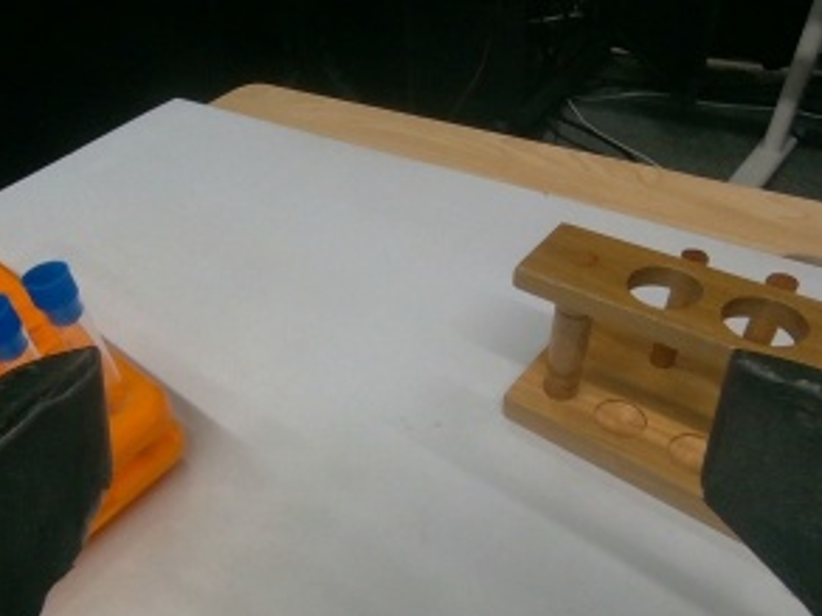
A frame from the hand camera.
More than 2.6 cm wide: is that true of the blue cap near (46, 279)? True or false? False.
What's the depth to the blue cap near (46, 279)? 20.7 cm.
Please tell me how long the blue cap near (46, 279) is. 2.2 cm.
